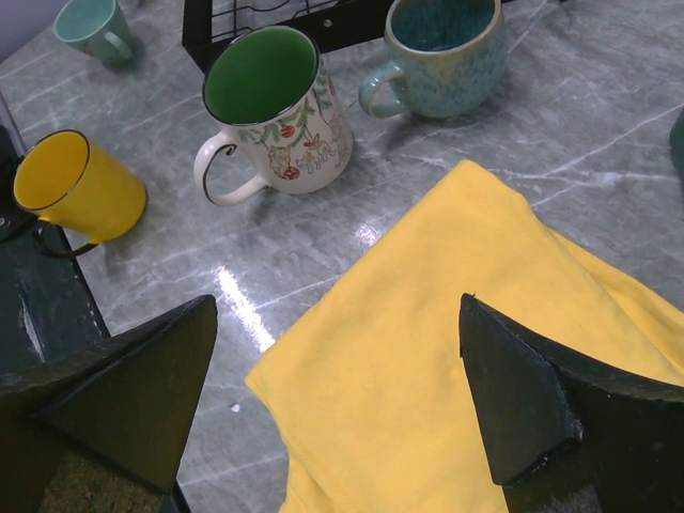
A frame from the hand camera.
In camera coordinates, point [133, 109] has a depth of 20.6 inches.
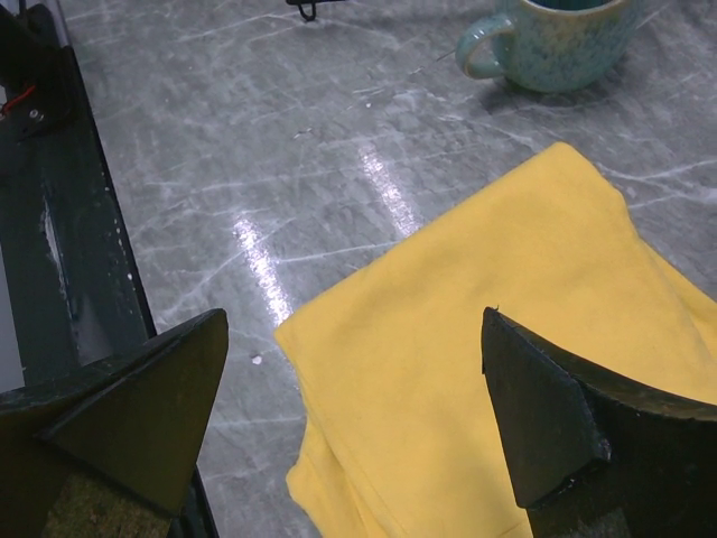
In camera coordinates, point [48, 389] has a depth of 3.2 inches.
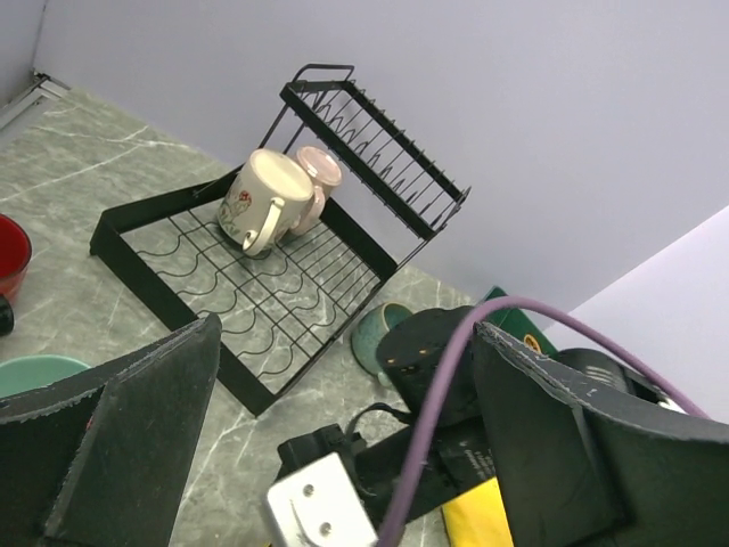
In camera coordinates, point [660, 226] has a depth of 36.9 inches.
